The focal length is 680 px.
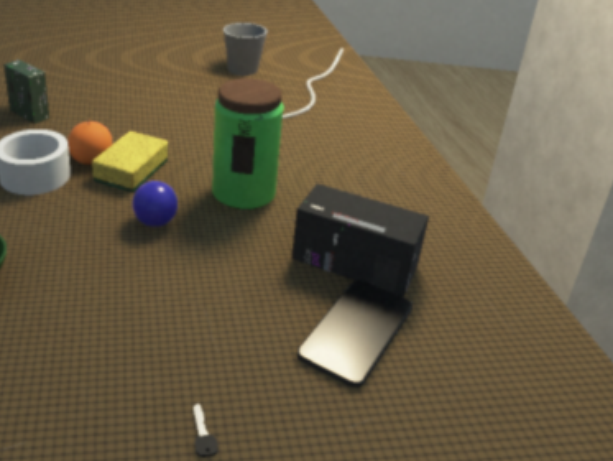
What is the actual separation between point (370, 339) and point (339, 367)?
0.175 feet

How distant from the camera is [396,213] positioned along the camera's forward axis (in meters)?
0.796

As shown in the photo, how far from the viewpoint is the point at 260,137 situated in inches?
32.81

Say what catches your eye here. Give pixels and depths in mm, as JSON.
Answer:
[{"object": "jar", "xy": [247, 142], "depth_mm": 833}]

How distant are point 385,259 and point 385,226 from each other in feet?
0.117

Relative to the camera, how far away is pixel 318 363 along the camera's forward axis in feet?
2.246

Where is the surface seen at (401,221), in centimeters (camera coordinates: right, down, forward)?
(10.3, -1.2, 78.4)

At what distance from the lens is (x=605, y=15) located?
165.4cm

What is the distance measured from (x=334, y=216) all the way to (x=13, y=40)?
0.910 meters

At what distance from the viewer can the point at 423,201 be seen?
37.74 inches

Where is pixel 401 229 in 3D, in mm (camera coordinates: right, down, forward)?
(101, -3, 771)

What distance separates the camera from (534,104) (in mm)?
1947

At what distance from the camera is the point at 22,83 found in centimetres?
99.9

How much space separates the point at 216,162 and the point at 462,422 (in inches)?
16.40

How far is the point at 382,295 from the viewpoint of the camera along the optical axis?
77.8 cm
